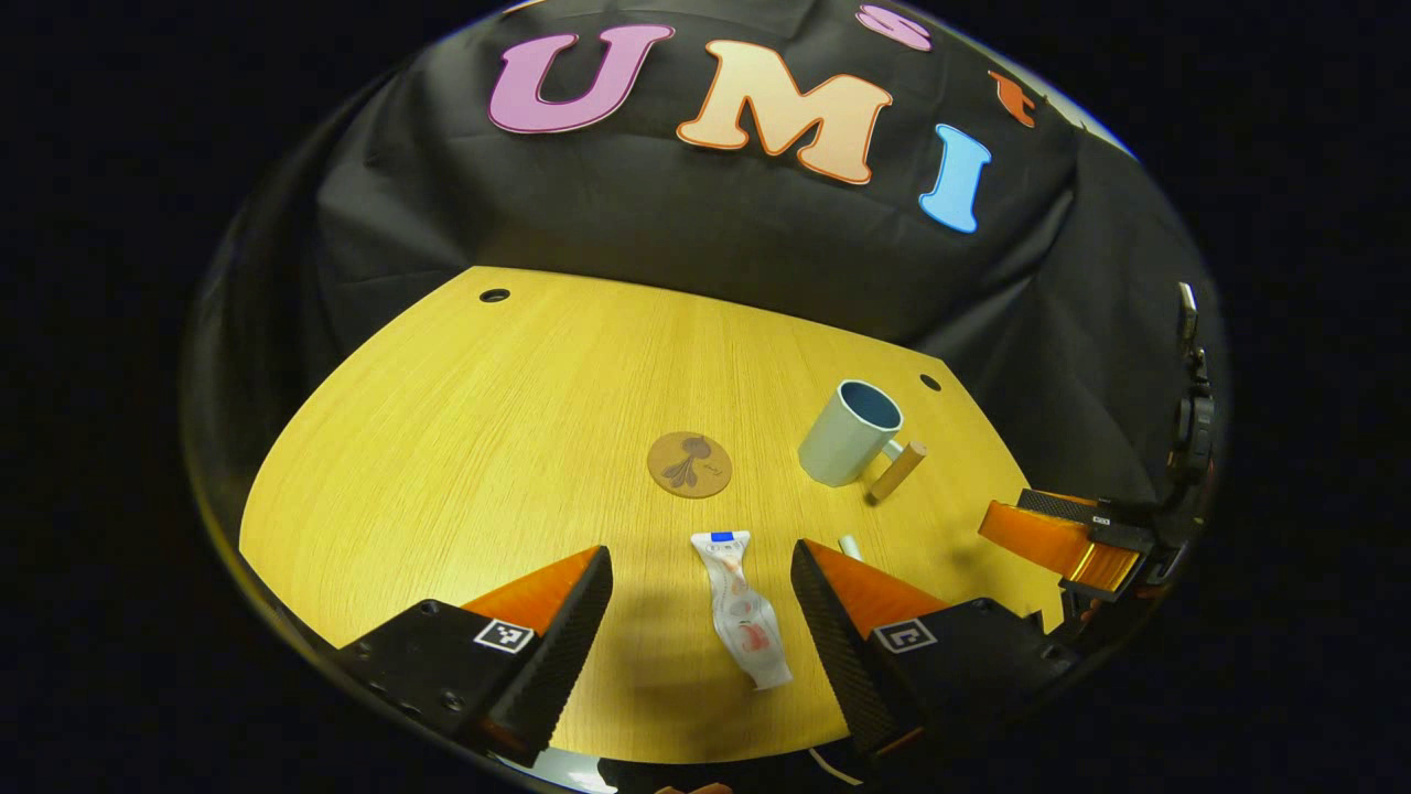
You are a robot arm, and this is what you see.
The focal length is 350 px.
Q1. I'm wondering how far the toothpaste seen at x=746, y=624 is from the cup seen at x=860, y=420. Reply in plain English.
A1. Between the cup seen at x=860, y=420 and the toothpaste seen at x=746, y=624, the distance is 8.6 inches.

Q2. Give your best guess for how wide the round coaster seen at x=688, y=461 is. Reply in plain English.
A2. The true width of the round coaster seen at x=688, y=461 is 3.3 inches.

Q3. Which of the two, the round coaster seen at x=688, y=461 or the toothpaste seen at x=746, y=624, is further from the camera? Reply in plain English.
A3. Out of the round coaster seen at x=688, y=461 and the toothpaste seen at x=746, y=624, the one further from the camera is the round coaster.

